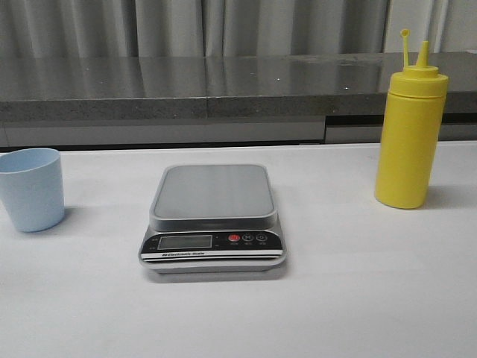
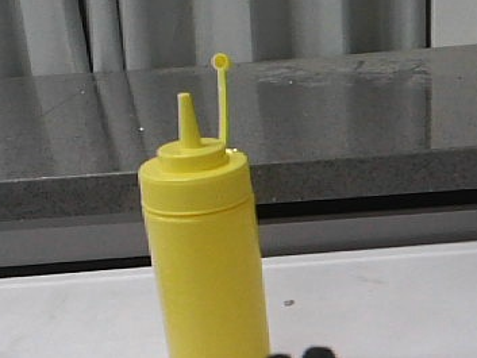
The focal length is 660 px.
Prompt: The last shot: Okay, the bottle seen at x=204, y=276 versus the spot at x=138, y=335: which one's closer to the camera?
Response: bottle seen at x=204, y=276

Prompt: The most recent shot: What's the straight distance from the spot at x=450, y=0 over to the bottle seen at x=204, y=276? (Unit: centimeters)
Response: 87.2

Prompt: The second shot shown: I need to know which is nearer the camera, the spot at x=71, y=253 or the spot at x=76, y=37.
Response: spot at x=71, y=253

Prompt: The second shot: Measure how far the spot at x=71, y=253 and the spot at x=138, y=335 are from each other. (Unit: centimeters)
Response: 15.4

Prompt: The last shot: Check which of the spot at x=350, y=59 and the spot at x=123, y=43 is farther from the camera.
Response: spot at x=123, y=43

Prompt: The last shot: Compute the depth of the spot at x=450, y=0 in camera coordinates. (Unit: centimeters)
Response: 106.8

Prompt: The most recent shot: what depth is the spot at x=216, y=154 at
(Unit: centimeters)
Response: 34.4

